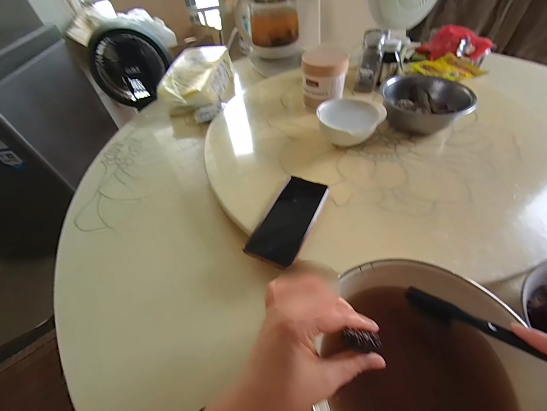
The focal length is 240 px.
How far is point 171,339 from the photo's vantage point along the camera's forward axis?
0.346 m

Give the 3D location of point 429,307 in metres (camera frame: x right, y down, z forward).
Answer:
(0.154, 0.101, 0.241)

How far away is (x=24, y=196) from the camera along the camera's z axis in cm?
137.3

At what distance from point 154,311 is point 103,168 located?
0.355m

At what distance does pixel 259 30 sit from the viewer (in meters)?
0.738

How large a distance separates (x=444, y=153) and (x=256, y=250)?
381mm

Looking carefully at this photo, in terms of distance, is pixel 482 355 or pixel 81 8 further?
pixel 81 8

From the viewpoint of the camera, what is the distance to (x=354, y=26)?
99.1 centimetres

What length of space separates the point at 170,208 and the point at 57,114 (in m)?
0.846

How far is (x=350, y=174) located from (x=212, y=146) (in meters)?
0.280

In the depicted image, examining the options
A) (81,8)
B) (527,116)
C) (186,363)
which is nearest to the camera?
(186,363)

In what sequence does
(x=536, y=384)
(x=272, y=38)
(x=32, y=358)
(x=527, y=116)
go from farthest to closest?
(x=272, y=38), (x=32, y=358), (x=527, y=116), (x=536, y=384)

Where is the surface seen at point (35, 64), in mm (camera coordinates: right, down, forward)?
(-835, -494, 856)

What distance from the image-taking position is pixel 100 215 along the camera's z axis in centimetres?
45.2

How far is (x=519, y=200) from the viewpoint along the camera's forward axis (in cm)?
36.3

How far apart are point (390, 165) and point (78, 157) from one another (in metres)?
1.158

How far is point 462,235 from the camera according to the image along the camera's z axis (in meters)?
0.338

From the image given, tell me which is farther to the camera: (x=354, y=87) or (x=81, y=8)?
(x=81, y=8)

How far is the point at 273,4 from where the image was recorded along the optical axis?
2.279 ft

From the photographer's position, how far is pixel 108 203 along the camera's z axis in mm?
475

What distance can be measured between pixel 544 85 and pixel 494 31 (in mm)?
692

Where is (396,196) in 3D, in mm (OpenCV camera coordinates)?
(195, -14, 387)
